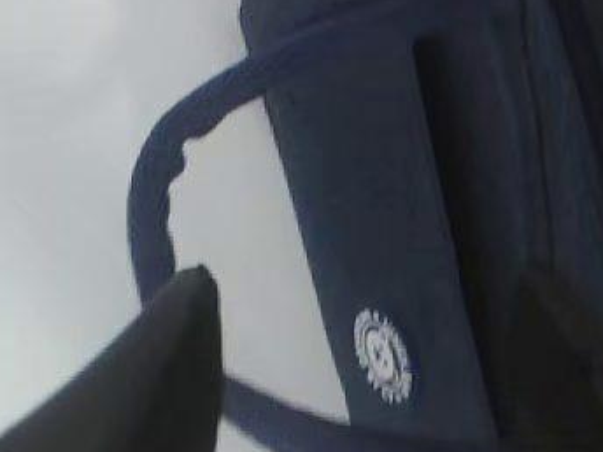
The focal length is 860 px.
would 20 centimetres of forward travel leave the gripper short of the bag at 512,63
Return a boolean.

false

